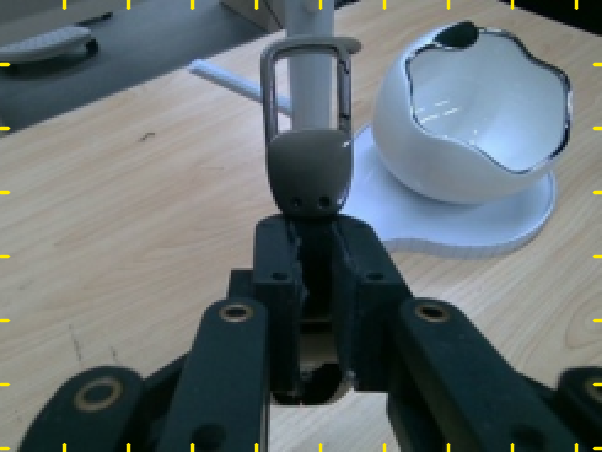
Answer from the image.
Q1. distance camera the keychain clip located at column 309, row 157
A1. About 113 millimetres

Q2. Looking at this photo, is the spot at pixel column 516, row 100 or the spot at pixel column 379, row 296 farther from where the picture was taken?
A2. The spot at pixel column 516, row 100

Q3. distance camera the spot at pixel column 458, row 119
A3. About 354 millimetres

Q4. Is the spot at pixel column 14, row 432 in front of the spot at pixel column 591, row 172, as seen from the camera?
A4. Yes

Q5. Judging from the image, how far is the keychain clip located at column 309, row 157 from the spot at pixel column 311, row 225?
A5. About 19 millimetres

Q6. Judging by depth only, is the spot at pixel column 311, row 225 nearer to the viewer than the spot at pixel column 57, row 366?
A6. Yes

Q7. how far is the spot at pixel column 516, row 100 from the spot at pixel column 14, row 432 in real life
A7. About 418 millimetres

